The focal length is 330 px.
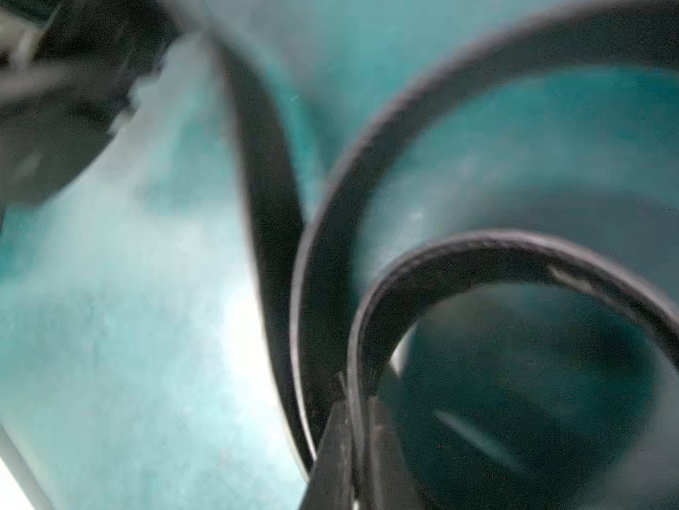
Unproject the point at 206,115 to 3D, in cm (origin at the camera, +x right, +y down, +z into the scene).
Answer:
(-6.9, -6.9, 16.9)

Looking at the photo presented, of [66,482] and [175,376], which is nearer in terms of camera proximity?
[175,376]

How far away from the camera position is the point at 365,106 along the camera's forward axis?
5.29 inches

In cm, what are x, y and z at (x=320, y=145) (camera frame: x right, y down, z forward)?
(-0.8, -4.6, 14.3)

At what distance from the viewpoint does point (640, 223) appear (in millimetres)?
98

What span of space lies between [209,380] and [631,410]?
0.170m

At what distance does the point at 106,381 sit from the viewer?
20.1 cm

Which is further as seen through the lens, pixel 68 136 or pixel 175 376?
pixel 175 376

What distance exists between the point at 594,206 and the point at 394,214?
0.067 m

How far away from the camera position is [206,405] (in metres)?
0.170

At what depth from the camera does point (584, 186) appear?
10.4 centimetres

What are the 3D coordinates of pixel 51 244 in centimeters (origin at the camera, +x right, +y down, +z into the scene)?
(-19.3, -0.7, 22.4)

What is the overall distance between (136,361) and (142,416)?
0.029m

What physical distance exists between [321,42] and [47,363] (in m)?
0.257

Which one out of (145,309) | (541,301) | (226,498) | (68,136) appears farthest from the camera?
(145,309)

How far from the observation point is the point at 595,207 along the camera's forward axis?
0.103m

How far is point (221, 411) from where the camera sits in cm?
16.7

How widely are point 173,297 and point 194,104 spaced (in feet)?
0.318

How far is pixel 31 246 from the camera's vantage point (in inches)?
9.19

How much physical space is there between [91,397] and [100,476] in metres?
0.043

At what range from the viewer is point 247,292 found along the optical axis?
159 mm

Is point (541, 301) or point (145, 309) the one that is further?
point (145, 309)

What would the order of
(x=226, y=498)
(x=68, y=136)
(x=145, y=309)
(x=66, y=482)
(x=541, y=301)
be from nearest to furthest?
(x=541, y=301), (x=68, y=136), (x=226, y=498), (x=145, y=309), (x=66, y=482)
